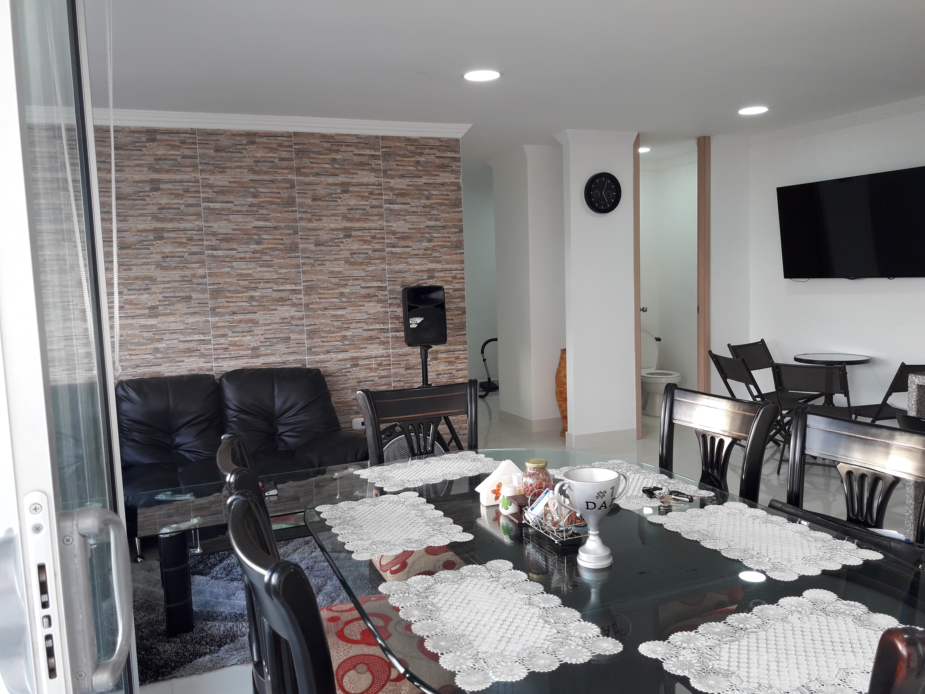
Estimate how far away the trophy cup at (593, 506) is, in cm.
171.7
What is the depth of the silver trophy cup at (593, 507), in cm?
171.7
